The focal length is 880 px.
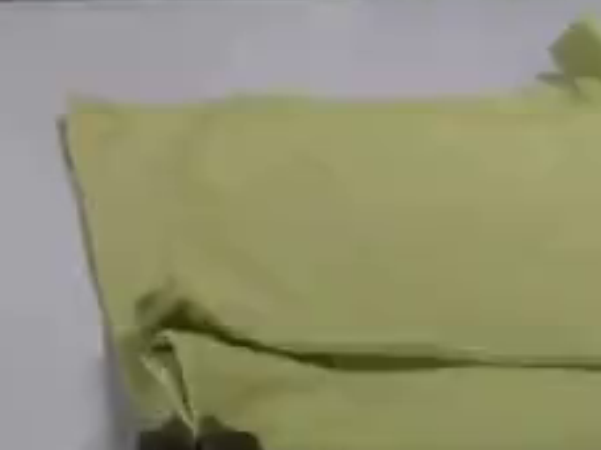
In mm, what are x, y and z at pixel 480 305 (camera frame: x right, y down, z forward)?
(64, 30, 337)

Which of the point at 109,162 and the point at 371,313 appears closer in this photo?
the point at 371,313

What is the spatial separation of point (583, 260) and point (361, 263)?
0.091 metres

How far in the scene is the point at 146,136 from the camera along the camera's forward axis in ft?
1.383

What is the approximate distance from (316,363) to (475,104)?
10.02 inches

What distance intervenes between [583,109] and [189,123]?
0.216m

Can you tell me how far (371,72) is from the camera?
55.6 centimetres

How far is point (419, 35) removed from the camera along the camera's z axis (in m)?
0.632

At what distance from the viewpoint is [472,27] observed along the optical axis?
0.654 m

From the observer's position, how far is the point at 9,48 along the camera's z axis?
1.762 ft

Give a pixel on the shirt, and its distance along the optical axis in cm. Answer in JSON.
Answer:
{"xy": [538, 239], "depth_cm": 38.4}

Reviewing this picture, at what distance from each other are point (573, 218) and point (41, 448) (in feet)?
0.835

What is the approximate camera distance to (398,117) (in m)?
0.467

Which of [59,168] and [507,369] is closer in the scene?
[507,369]

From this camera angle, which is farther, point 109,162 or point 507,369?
point 109,162

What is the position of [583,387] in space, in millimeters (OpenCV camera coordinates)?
(85, 50, 289)

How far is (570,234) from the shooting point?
389 millimetres

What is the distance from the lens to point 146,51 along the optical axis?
0.554m
